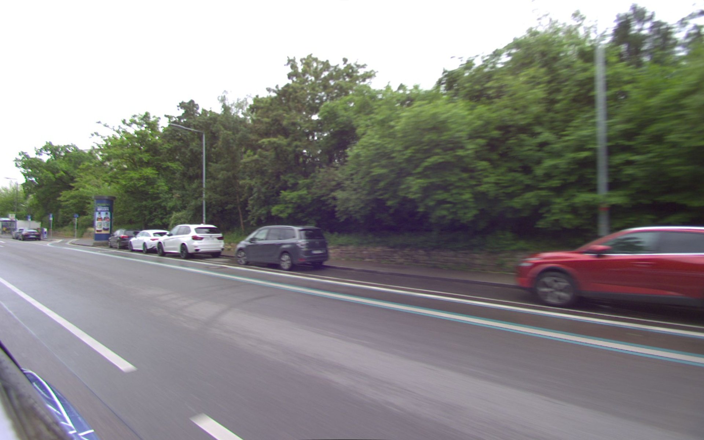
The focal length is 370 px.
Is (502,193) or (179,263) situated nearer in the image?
(502,193)

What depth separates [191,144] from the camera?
27.0m

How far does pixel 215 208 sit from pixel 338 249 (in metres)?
13.8

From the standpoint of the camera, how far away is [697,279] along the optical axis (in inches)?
235

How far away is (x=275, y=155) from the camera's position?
20015 millimetres

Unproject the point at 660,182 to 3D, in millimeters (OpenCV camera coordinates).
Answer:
(7843, -880, 9147)

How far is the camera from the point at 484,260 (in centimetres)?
1250

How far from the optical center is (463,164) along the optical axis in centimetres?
1155

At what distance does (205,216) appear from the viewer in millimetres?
30616

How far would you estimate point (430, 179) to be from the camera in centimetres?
1092

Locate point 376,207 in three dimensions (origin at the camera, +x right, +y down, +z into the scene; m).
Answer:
(1.32, -0.49, 16.37)

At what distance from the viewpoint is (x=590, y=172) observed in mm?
10461

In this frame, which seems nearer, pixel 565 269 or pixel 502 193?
pixel 565 269

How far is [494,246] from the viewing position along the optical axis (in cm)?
1232

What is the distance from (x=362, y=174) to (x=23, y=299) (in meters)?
10.7

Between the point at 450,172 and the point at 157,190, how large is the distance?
29.4 m

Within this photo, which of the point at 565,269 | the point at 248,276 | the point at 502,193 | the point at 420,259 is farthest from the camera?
the point at 420,259

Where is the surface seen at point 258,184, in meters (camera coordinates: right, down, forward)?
(-4.91, -1.84, 20.38)

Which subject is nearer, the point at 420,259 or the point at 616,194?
the point at 616,194

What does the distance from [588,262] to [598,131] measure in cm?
507

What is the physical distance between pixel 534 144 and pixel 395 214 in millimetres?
7025

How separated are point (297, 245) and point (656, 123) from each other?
1068cm

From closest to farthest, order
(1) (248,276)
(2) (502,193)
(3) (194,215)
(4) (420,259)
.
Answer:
(1) (248,276) < (2) (502,193) < (4) (420,259) < (3) (194,215)
